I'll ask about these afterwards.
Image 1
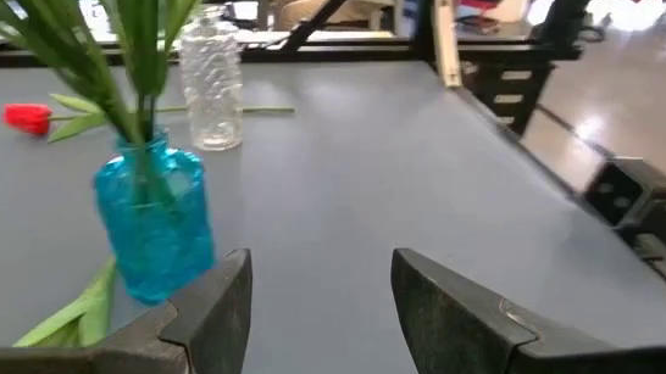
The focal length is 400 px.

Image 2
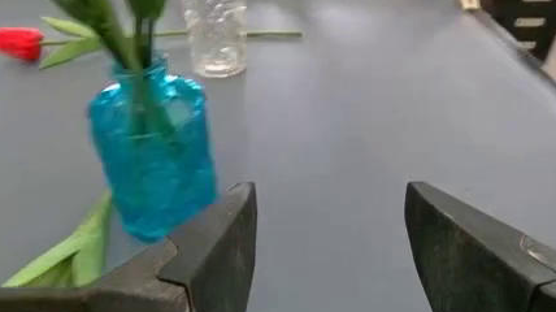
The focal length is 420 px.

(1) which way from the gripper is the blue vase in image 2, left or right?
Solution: Left.
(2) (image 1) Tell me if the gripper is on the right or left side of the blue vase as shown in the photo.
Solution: Right.
